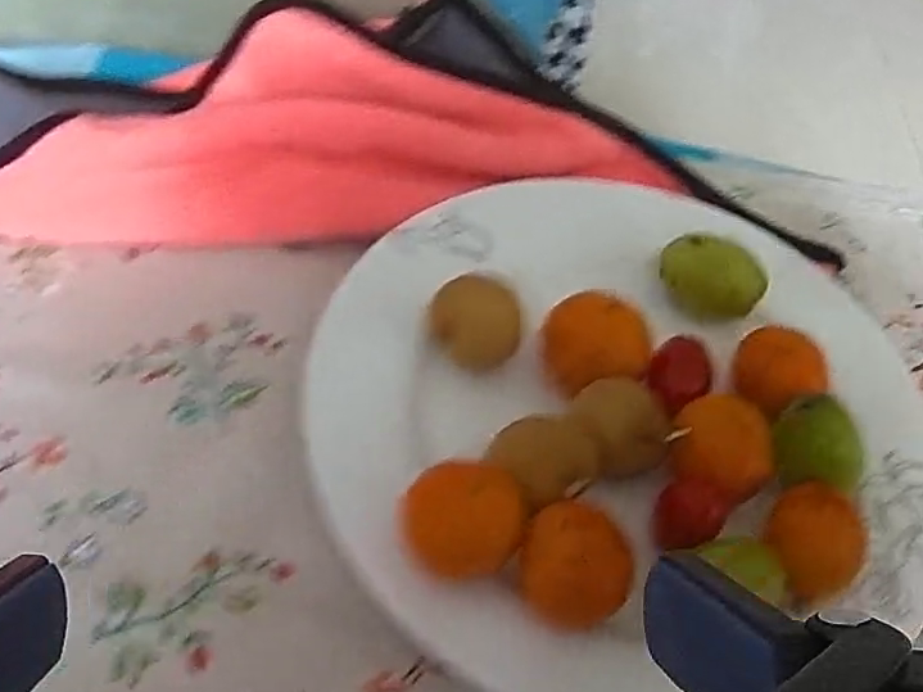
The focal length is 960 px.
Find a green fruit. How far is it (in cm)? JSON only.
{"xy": [715, 277], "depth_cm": 29.9}
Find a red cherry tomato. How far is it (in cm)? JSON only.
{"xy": [693, 510], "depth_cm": 23.7}
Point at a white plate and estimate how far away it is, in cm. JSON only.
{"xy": [388, 406], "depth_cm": 27.1}
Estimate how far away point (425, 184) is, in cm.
33.2
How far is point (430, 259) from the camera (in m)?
0.308
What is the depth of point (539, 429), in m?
0.249
